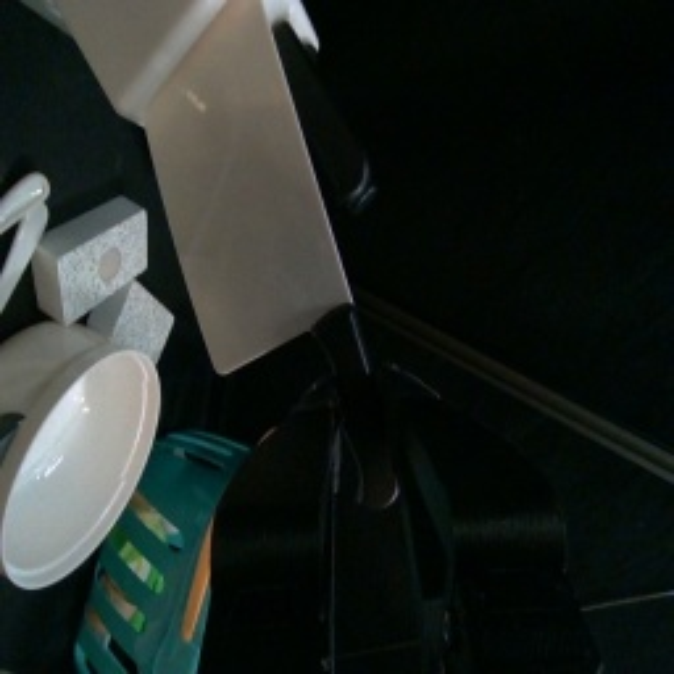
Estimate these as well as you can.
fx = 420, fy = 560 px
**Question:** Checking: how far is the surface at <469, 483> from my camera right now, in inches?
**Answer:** Close to 3.0 inches.

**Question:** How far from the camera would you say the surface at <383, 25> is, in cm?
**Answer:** It's about 39.5 centimeters away.

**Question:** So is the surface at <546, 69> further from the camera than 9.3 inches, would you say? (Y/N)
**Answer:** Y.

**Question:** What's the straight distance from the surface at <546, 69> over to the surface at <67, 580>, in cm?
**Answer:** My estimate is 54.8 centimeters.

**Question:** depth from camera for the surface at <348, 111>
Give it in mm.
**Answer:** It's roughly 427 millimeters from the lens.

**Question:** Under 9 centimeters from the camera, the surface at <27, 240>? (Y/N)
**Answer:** N.

